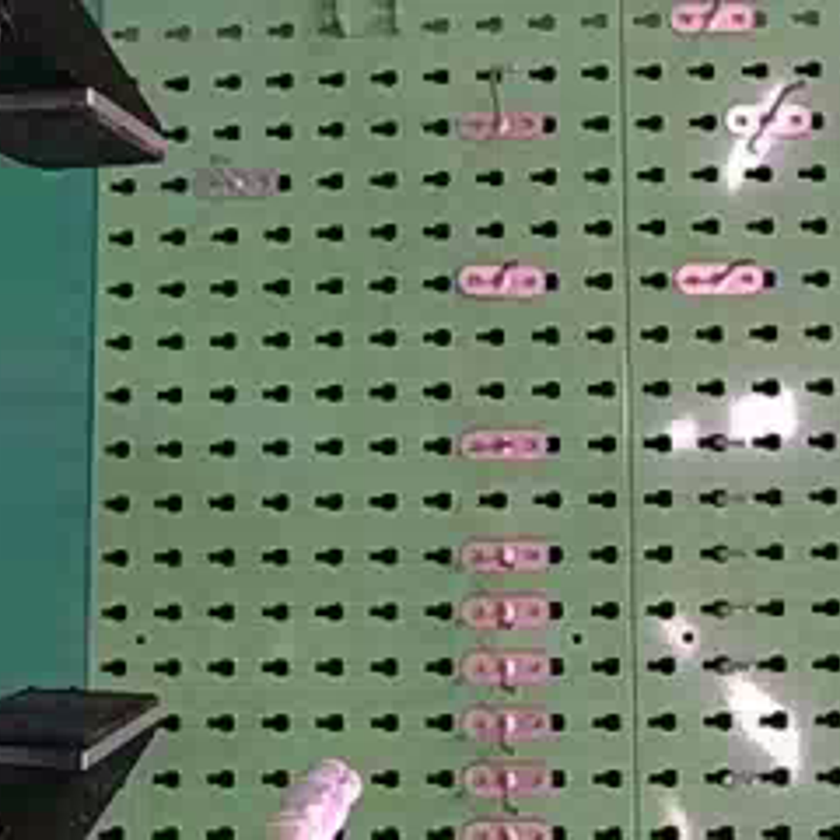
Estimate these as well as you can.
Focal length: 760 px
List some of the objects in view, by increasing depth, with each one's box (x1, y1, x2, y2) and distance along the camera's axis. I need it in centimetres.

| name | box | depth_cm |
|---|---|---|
| pink hook plate | [462, 760, 553, 798] | 67.1 |
| pink hook plate | [462, 707, 556, 746] | 67.5 |
| pink hook plate | [462, 648, 553, 690] | 67.9 |
| pink hook plate | [462, 592, 550, 630] | 67.9 |
| pink hook plate | [462, 539, 553, 574] | 68.3 |
| pink hook plate | [676, 262, 774, 298] | 69.2 |
| pink hook plate | [458, 262, 550, 298] | 69.4 |
| pink hook plate | [458, 112, 550, 140] | 70.7 |

